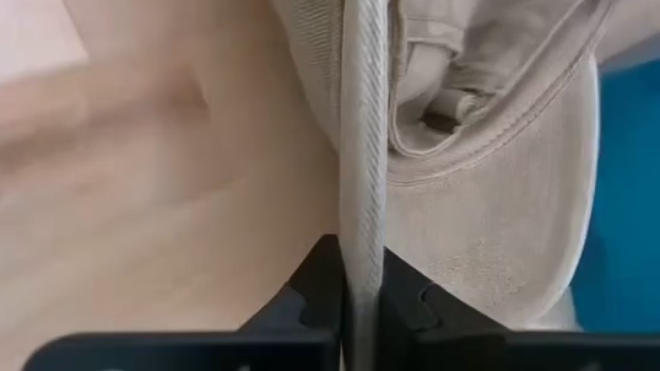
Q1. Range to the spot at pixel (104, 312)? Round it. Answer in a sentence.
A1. The depth of the spot at pixel (104, 312) is 4 inches.

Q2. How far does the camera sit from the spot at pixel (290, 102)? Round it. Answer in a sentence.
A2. The estimated depth of the spot at pixel (290, 102) from the camera is 6 inches.

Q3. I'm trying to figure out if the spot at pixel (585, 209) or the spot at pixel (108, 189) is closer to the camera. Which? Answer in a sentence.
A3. Of the two, the spot at pixel (585, 209) and the spot at pixel (108, 189), the one nearest the camera is the spot at pixel (108, 189).

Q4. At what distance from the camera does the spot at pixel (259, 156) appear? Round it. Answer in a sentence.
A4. Seen from the camera, the spot at pixel (259, 156) lies at a depth of 5 inches.

